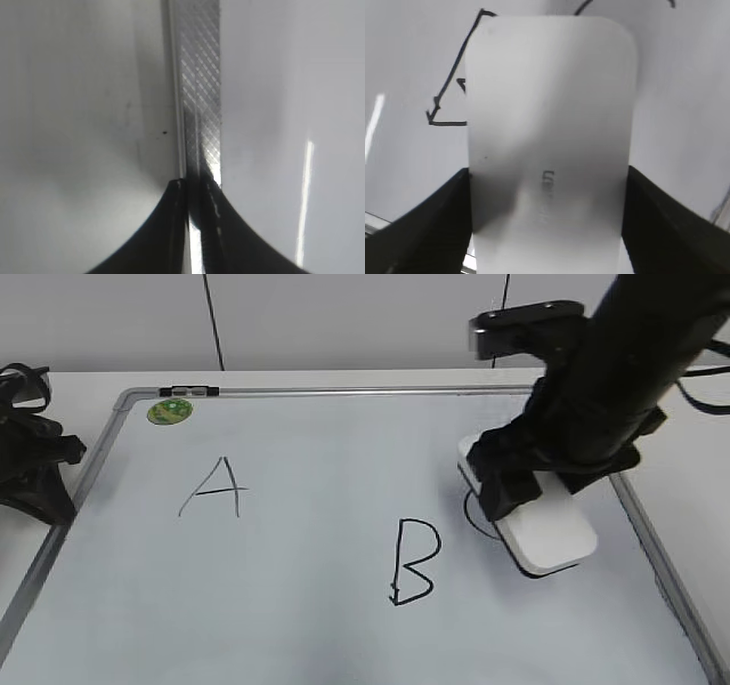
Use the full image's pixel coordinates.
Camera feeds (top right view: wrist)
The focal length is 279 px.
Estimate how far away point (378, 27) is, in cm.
24.1
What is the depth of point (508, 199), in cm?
10.2
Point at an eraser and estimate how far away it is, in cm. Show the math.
Position in the image: (551, 114)
Edges: (469, 145), (629, 145)
Span in pixels = 629 - 469 = 160 px
Physical span: about 5.7 cm
Depth = focal length * physical span / span in pixels = 279 * 5.7 / 160 = 9.9 cm
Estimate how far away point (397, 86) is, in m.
0.244
